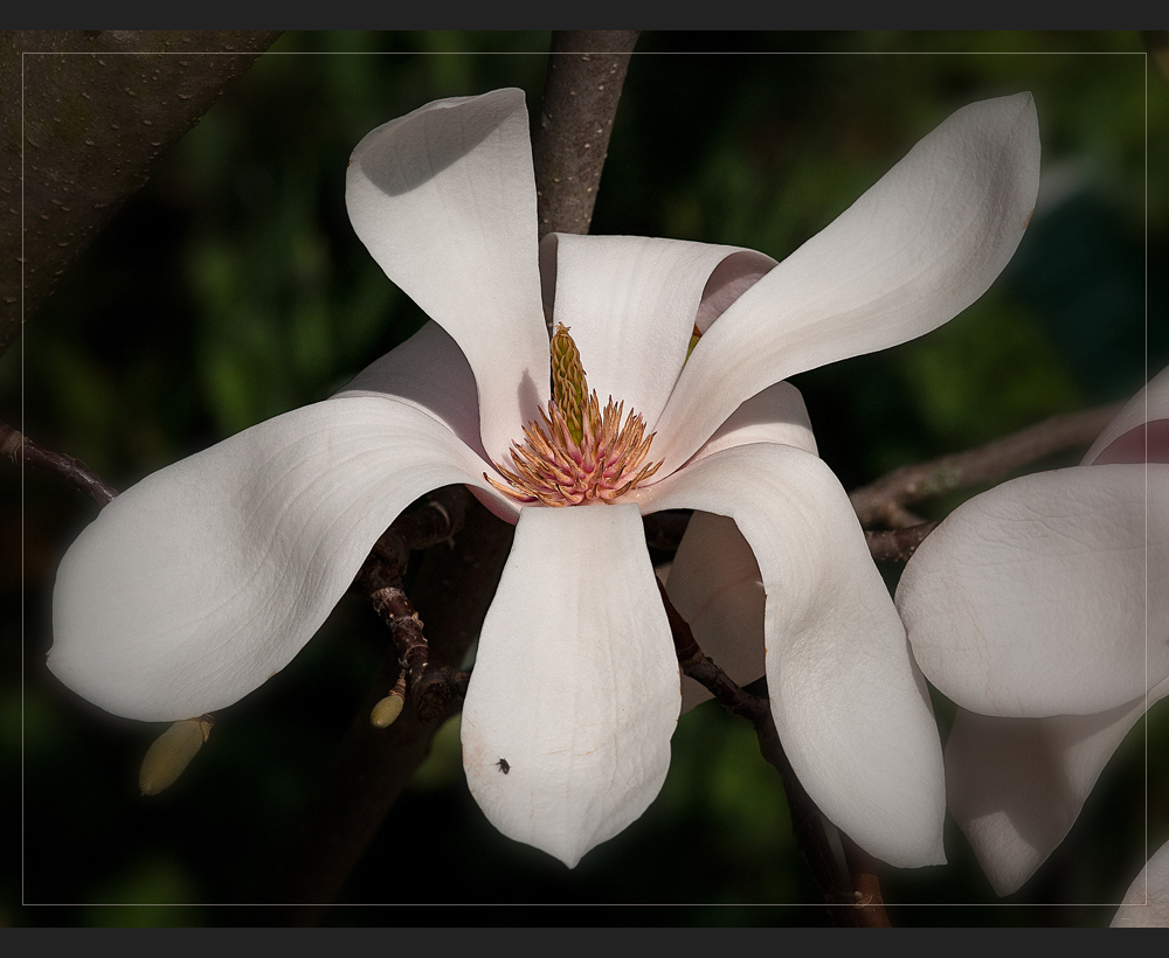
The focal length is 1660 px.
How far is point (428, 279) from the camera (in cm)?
25.7
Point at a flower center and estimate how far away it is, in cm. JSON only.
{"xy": [576, 443], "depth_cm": 25.9}
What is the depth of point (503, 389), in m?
0.26
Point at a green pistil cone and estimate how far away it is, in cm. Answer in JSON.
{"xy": [568, 382], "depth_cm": 25.4}
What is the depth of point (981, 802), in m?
0.26
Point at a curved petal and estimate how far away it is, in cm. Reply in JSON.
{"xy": [239, 553], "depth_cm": 23.5}
